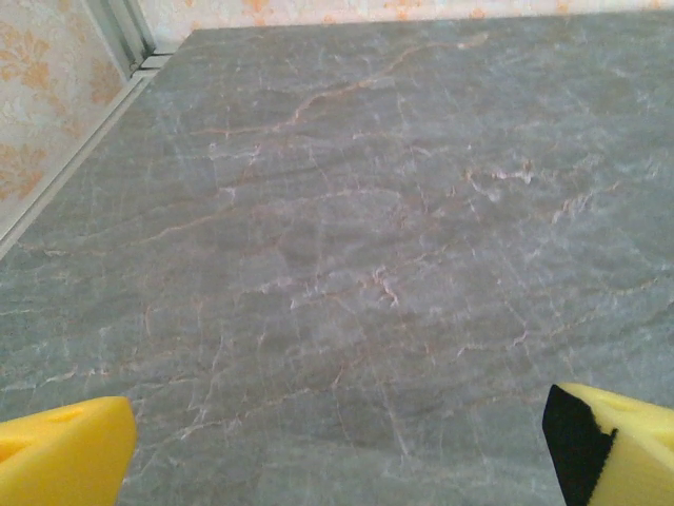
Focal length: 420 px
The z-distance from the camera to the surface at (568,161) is 24.0 centimeters.
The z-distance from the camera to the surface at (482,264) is 20.1 centimeters.
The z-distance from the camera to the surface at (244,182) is 26.0 centimeters.
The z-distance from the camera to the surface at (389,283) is 20.1 centimeters.
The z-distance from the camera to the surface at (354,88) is 31.7 centimeters.
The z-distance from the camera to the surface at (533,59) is 31.7 centimeters.
